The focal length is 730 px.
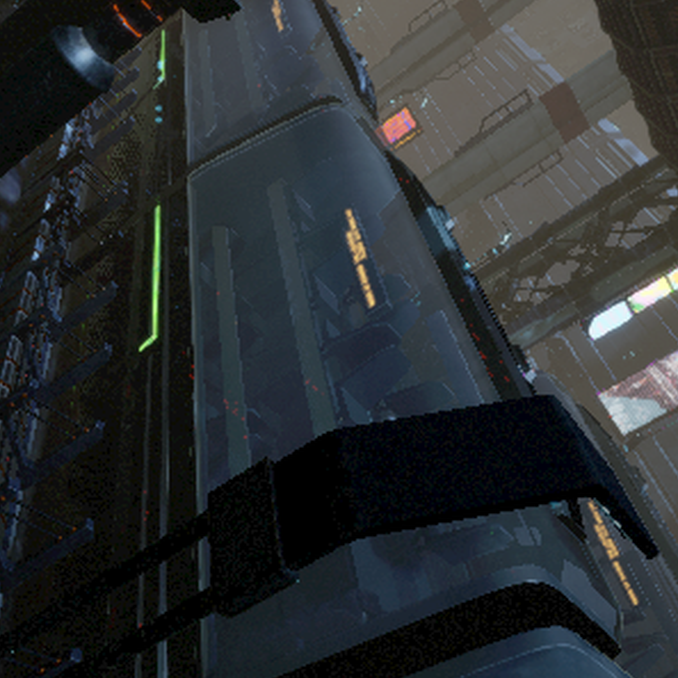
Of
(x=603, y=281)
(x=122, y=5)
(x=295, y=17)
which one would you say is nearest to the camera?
(x=122, y=5)

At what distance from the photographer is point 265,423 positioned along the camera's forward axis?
8356 millimetres

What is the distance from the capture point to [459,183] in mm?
28897

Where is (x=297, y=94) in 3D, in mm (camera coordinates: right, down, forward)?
(-698, -4253, 12461)

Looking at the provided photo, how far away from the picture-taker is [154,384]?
8588 millimetres

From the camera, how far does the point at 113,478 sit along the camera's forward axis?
8.01 metres

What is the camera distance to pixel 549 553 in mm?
12045

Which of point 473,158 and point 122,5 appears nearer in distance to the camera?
point 122,5

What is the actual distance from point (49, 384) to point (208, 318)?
7.40 ft

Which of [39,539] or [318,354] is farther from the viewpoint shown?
[39,539]

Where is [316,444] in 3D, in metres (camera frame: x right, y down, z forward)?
(-0.07, 0.31, 2.19)

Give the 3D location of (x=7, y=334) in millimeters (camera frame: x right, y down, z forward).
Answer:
(-3619, -74, 8080)

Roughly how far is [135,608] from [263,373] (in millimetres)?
4762

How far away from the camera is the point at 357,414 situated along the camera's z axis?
7386 mm

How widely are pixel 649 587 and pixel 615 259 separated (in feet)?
30.9

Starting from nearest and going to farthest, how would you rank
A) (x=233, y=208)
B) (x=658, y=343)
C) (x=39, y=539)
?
(x=39, y=539), (x=233, y=208), (x=658, y=343)

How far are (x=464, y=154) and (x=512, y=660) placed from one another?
979 inches

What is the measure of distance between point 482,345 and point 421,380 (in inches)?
546

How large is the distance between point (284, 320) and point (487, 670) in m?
8.13

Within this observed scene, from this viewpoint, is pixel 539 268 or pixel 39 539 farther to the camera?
pixel 539 268

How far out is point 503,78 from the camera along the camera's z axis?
5187 centimetres

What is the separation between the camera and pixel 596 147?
42.8 metres

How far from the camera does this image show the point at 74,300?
41.1 ft
